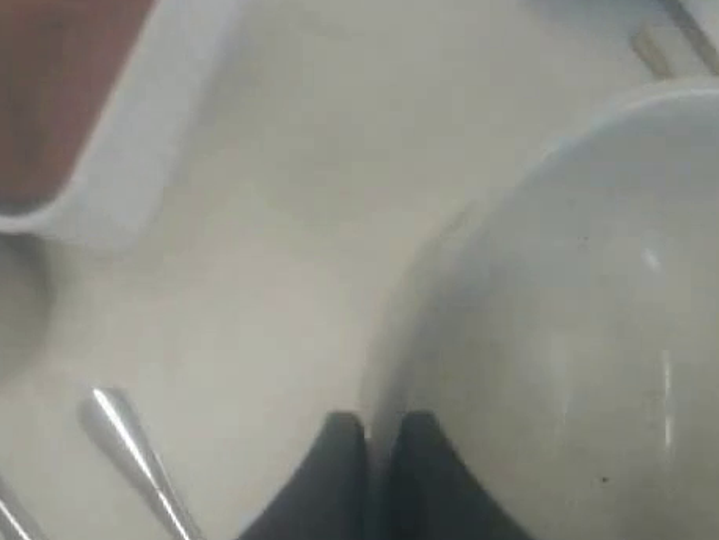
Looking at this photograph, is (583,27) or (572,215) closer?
(572,215)

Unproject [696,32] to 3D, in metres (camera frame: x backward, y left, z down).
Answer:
(-0.321, -0.140, -0.099)

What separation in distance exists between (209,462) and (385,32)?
0.188 m

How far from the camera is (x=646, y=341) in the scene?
0.168 metres

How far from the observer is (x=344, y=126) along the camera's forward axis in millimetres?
320

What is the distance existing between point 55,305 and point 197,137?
0.087 m

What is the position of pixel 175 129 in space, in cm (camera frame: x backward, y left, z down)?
(-30.7, 7.2, -5.5)

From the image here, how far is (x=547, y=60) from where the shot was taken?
32.3cm

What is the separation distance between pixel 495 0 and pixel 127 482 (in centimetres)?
24.4

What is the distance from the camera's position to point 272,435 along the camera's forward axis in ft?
0.969

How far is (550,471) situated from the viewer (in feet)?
0.540

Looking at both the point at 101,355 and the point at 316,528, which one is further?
the point at 101,355

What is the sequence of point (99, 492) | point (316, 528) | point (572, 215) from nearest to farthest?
1. point (316, 528)
2. point (572, 215)
3. point (99, 492)

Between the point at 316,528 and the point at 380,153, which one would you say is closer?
the point at 316,528

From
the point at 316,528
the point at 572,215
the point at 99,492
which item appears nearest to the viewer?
the point at 316,528

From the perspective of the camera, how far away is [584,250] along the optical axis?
16.1 centimetres

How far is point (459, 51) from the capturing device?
32.5cm

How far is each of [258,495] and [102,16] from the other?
0.195m

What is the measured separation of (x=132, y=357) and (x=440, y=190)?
0.138 m

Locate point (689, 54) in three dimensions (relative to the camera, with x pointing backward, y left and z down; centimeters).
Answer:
(-32.0, -13.7, -9.0)

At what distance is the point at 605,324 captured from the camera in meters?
0.167

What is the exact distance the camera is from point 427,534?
0.263 feet
